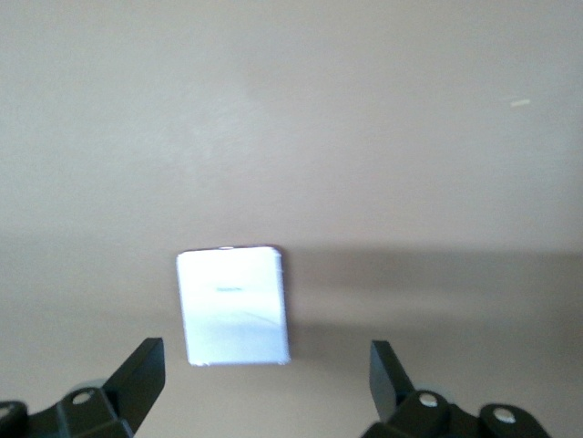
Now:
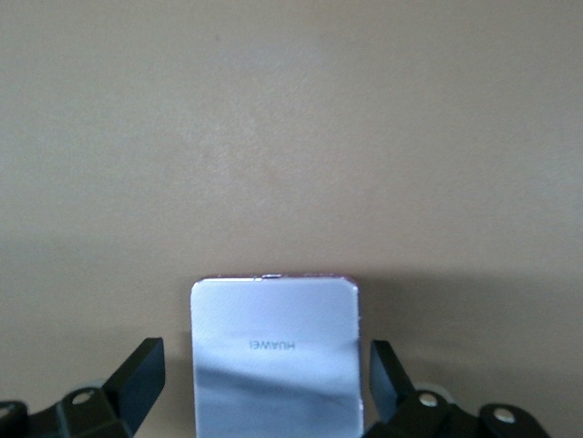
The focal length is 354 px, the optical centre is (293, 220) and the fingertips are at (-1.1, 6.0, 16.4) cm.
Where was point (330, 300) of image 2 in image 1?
[262, 261]
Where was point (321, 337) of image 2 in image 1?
[258, 283]
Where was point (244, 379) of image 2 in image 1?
[214, 313]
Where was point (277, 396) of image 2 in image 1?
[235, 322]
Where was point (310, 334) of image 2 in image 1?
[251, 282]
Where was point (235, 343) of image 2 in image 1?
[207, 290]
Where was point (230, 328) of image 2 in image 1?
[203, 282]
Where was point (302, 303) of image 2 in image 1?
[246, 263]
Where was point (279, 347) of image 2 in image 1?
[233, 291]
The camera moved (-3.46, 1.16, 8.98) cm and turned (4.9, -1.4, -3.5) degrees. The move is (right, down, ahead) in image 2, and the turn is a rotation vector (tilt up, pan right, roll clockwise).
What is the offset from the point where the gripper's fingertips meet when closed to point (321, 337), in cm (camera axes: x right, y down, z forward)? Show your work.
Same point in image 1: (258, 283)
Lens distortion: small
With the camera's turn undone = (258, 283) rotated by (-4.9, 1.4, 3.5) degrees = (261, 313)
Parallax in x = 261 − 321 = -60 px
Pixels from centre = 261 − 293 = -32 px
Depth = (focal length × move right − pixels from centre × move ahead) ÷ parallax = (354 × (-3.46) − (-32) × 8.98) ÷ (-60) = (-1224.84 − (-287.36)) ÷ (-60) = -937.48 ÷ (-60) = 15.6 cm
Right of the camera = (x − centre x) × depth ÷ focal length = (321 − 293) × 15.6 ÷ 354 = 1.2 cm
Down from the camera = (y − centre y) × depth ÷ focal length = (337 − 220) × 15.6 ÷ 354 = 5.2 cm
Offset = (right, down, depth) − fingertips = (1.2, 5.2, 15.6) − (-1.1, 6.0, 16.4) = (2.3, -0.8, -0.8) cm
Would the fingertips close on that exact spot? maybe
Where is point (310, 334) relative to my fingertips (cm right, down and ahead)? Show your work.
Same point in image 1: (251, 282)
Lens distortion: small
With the camera's turn undone = (251, 282) rotated by (-4.9, 1.4, 3.5) degrees = (254, 311)
Parallax in x = 254 − 310 = -56 px
Pixels from centre = 254 − 293 = -39 px
Depth = (focal length × move right − pixels from centre × move ahead) ÷ parallax = (354 × (-3.46) − (-39) × 8.98) ÷ (-56) = (-1224.84 − (-350.22)) ÷ (-56) = -874.62 ÷ (-56) = 15.6 cm
Right of the camera = (x − centre x) × depth ÷ focal length = (310 − 293) × 15.6 ÷ 354 = 0.7 cm
Down from the camera = (y − centre y) × depth ÷ focal length = (334 − 220) × 15.6 ÷ 354 = 5.0 cm
Offset = (right, down, depth) − fingertips = (0.7, 5.0, 15.6) − (-1.1, 6.0, 16.4) = (1.8, -1.0, -0.8) cm
Would the fingertips close on that exact spot? maybe
